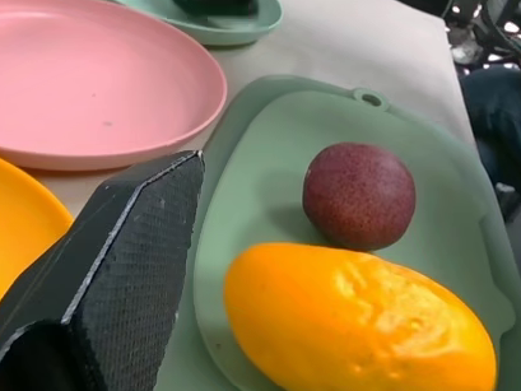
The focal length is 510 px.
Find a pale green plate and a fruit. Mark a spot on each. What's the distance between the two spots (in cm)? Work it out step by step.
Pale green plate: at (255, 206), depth ≈ 27.5 cm
Fruit: at (350, 330), depth ≈ 17.4 cm
Gap in the image plane ≈ 5.5 cm
Depth gap = 27.5 - 17.4 = 10.1 cm
Distance = sqrt(gap in the image plane^2 + depth gap^2) = sqrt(5.5^2 + 10.1^2) = 11.5 cm
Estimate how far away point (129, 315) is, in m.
0.067
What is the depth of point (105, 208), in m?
0.069
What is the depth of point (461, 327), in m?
0.185
